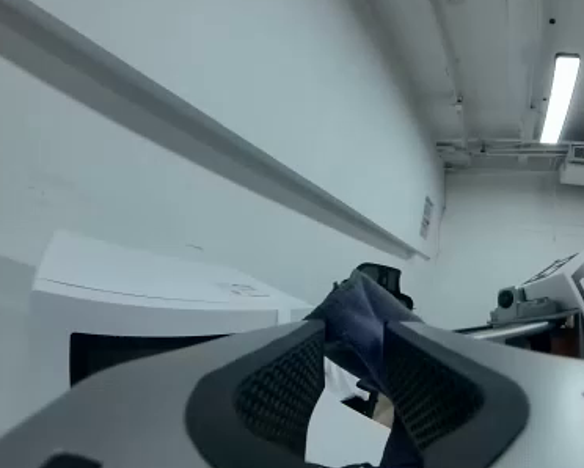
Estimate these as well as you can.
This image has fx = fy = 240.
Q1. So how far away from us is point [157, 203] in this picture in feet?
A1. 3.0ft.

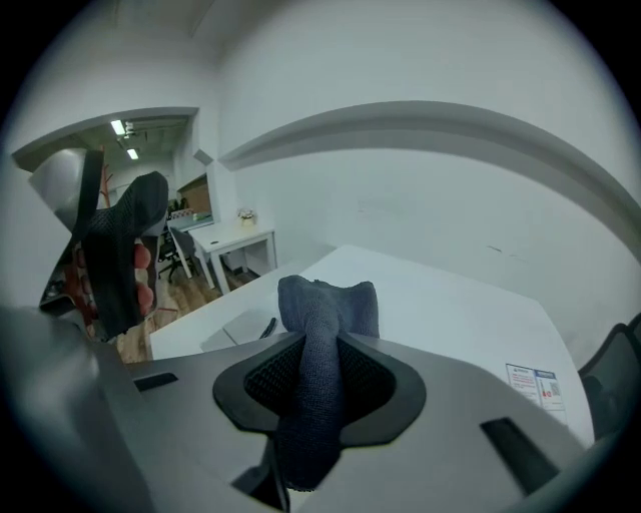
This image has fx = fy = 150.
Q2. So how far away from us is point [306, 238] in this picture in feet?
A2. 3.5ft.

